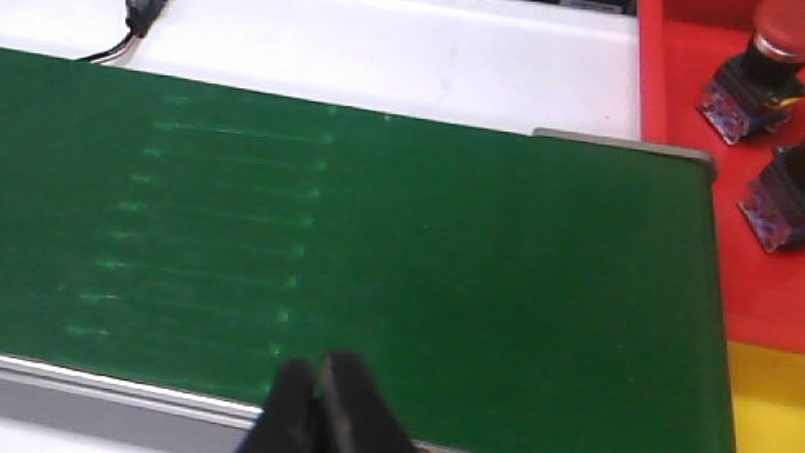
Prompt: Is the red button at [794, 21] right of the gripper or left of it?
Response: Right

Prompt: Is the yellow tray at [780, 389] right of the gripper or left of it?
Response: Right

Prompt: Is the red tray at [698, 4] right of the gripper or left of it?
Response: Right

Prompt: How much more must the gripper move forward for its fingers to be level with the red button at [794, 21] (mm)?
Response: 288mm

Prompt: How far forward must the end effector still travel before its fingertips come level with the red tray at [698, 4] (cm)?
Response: 38.6cm

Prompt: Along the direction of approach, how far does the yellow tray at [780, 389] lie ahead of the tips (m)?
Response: 0.193m

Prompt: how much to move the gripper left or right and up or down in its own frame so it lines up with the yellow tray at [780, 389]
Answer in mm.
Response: Right 200mm and down 126mm

